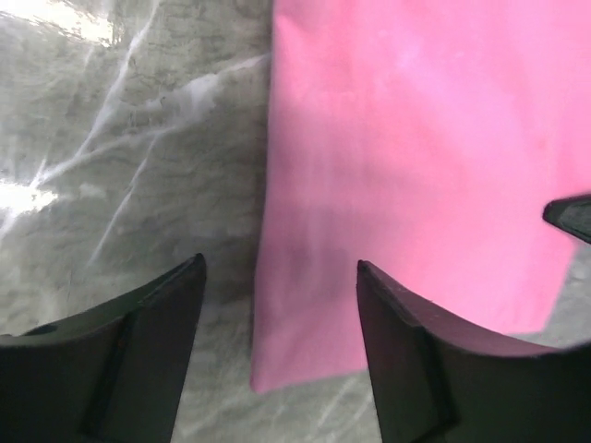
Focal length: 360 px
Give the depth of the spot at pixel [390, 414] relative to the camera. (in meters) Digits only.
0.099
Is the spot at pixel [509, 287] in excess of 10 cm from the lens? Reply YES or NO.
YES
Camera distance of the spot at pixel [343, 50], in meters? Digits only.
0.134
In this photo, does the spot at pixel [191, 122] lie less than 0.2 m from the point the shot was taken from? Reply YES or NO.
YES
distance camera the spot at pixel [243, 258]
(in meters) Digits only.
0.173
